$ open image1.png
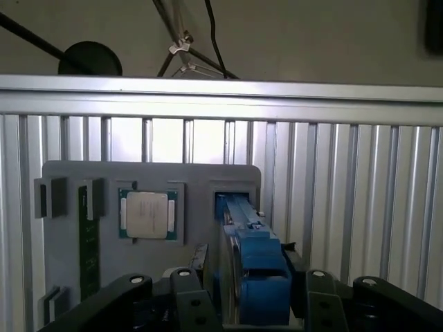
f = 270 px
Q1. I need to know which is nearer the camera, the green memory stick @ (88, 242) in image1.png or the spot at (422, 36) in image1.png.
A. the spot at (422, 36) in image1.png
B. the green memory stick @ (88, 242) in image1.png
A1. B

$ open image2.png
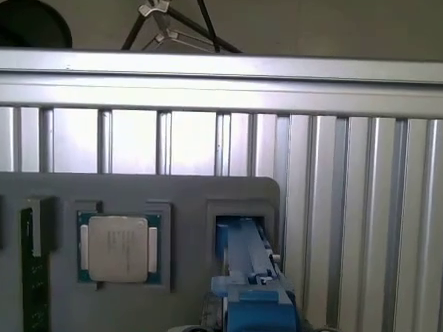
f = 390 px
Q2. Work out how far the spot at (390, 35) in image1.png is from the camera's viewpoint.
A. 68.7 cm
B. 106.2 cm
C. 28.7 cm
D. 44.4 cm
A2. B

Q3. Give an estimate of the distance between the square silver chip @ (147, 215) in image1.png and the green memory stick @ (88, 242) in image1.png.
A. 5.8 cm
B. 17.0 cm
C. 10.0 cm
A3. A

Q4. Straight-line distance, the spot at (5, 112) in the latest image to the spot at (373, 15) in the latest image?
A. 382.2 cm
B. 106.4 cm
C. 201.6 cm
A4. B

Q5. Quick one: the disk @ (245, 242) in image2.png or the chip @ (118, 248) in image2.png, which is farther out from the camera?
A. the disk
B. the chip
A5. B

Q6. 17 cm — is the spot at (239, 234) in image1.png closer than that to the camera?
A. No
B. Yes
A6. B

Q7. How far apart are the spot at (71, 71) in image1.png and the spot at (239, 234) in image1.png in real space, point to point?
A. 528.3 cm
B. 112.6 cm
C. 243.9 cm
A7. B

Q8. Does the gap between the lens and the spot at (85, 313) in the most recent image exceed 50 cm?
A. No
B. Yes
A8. A

